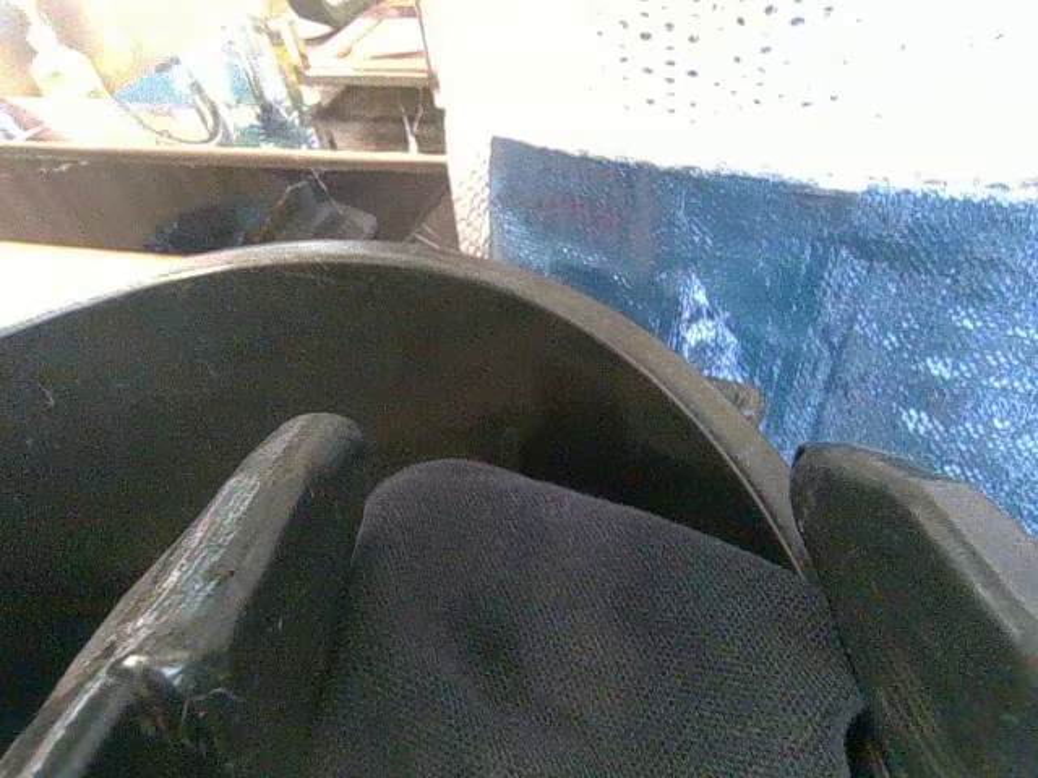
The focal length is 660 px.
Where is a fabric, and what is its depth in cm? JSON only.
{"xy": [542, 628], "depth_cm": 9.4}
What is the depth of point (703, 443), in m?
0.133
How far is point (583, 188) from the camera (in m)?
0.283
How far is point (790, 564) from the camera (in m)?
0.106
